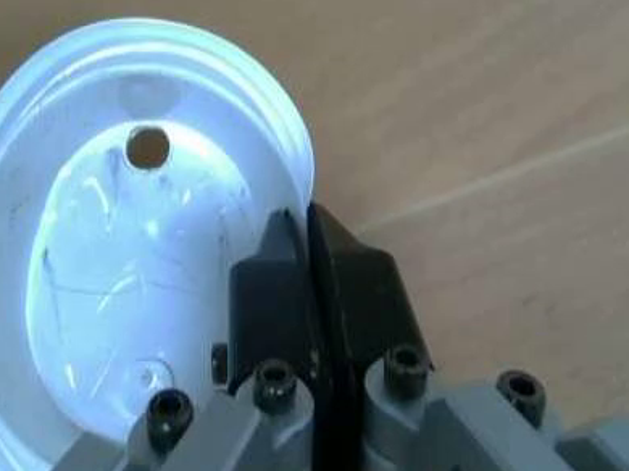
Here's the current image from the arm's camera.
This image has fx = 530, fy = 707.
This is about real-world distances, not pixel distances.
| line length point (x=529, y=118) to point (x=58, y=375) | 18 cm |
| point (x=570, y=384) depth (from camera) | 17 cm |
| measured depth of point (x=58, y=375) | 14 cm |
